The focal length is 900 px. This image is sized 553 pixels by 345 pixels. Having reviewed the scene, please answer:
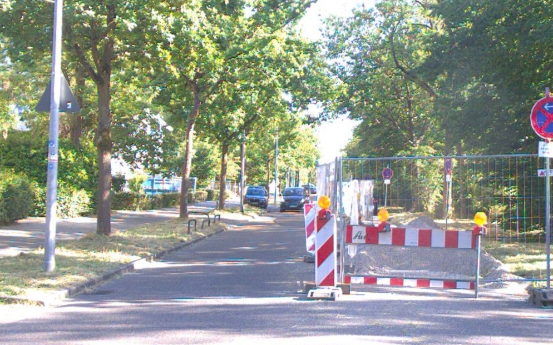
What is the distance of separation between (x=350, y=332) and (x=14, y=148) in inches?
1155

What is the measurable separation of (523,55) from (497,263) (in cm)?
525

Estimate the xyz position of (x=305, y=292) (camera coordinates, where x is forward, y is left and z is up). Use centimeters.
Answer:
(1356, -45, -173)

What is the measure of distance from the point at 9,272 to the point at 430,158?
3776 cm

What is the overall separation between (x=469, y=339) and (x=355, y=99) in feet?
138

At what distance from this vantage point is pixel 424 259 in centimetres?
1833

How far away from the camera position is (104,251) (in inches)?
814

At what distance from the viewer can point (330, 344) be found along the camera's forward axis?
29.5ft

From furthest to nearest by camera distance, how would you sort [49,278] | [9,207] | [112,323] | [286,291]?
1. [9,207]
2. [49,278]
3. [286,291]
4. [112,323]

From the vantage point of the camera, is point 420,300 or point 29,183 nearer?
point 420,300

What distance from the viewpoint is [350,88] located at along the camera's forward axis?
2258 inches

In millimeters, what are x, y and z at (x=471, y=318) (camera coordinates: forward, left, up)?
(10930, -2400, -1717)

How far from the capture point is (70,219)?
35.8 m

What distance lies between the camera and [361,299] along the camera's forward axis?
1275cm

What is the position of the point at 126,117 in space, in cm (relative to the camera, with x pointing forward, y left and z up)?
(4512, 742, 260)

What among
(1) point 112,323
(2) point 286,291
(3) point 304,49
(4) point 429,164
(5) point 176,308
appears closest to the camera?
(1) point 112,323

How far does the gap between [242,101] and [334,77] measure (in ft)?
54.6

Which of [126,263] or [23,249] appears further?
[23,249]

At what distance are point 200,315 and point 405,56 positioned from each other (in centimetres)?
2948

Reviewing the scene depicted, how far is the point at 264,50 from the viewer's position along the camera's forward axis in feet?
133

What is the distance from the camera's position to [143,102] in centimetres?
4148

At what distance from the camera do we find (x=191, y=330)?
32.7ft

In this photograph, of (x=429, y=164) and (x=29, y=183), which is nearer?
(x=29, y=183)
